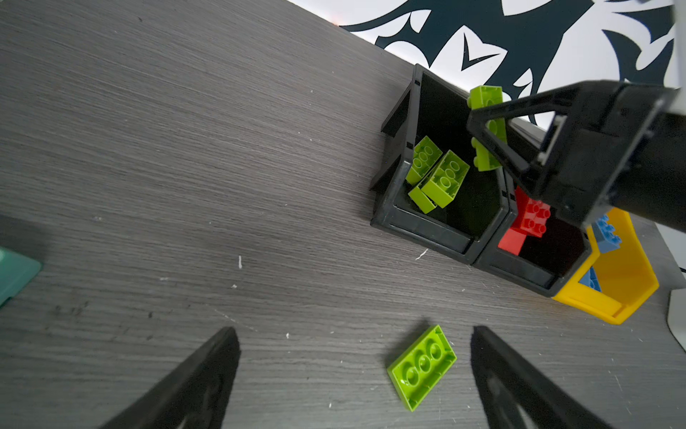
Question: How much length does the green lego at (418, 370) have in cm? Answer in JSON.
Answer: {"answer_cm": 6.6}

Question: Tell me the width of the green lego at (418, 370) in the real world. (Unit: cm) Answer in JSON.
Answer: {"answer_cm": 3.8}

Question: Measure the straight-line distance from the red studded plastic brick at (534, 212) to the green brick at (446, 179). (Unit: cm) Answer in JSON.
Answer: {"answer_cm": 9.6}

